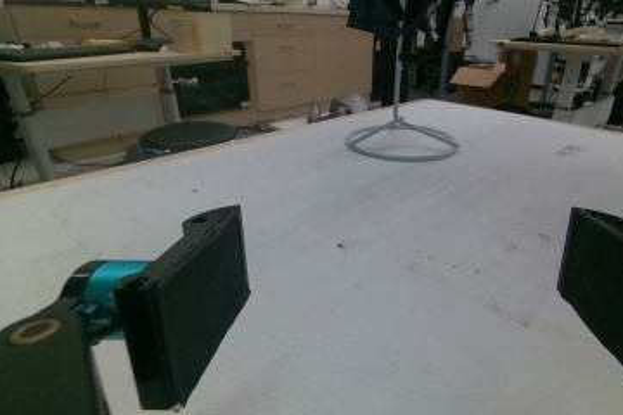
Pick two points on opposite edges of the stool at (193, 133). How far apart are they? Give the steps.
Physical span ~ 28.4 cm
Edge pixels: (141, 145), (229, 126)
Span in the image = sqrt((229 - 141)**2 + (145 - 126)**2) = 90 px
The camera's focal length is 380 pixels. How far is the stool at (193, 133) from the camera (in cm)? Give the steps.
Depth = focal length * physical span / span in the image = 380 * 28.4 / 90 = 119.9 cm
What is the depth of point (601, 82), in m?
2.46
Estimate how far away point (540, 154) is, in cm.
43.6
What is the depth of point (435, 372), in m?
0.16
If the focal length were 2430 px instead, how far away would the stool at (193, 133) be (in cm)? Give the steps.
Depth = focal length * physical span / span in the image = 2430 * 28.4 / 90 = 766.8 cm
